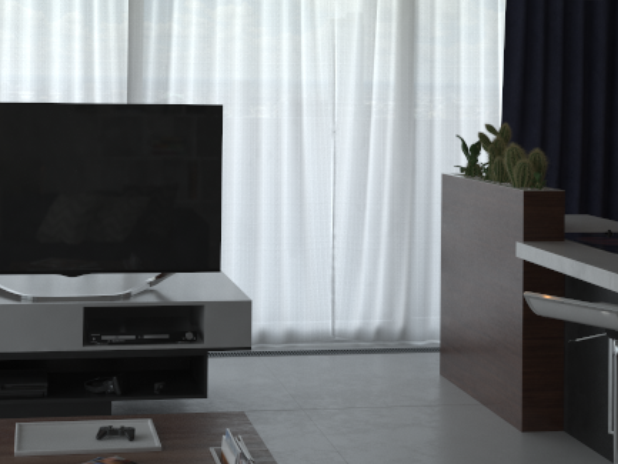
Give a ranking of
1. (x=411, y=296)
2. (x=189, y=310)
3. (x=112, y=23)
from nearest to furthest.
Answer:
1. (x=189, y=310)
2. (x=112, y=23)
3. (x=411, y=296)

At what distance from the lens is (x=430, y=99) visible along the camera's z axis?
6.83 meters

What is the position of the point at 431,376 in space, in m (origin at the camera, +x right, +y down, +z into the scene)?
(0.58, 0.68, 6.20)

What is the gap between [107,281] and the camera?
5.57 meters

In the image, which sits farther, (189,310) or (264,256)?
(264,256)

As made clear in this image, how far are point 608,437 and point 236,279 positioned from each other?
245 cm

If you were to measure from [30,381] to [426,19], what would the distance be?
9.84 ft

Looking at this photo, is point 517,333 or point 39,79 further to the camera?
point 39,79

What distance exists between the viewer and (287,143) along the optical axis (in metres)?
6.72

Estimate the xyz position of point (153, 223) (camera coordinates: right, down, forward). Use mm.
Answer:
(-647, -37, 5257)

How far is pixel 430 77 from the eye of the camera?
22.4 feet

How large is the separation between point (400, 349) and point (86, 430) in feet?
10.5

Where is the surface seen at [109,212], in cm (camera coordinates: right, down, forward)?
(-83, -8, 522)

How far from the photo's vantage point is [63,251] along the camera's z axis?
5.19 metres

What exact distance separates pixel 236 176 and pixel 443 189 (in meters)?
1.19

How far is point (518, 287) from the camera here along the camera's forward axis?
17.1 ft

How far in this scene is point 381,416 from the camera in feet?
17.8

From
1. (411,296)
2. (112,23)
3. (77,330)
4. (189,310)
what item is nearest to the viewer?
(77,330)

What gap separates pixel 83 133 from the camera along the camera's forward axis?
203 inches

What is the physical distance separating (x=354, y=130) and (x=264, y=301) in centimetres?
103

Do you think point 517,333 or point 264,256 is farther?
point 264,256

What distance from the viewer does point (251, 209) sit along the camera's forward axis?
6656 millimetres

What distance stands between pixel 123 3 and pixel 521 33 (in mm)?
2156
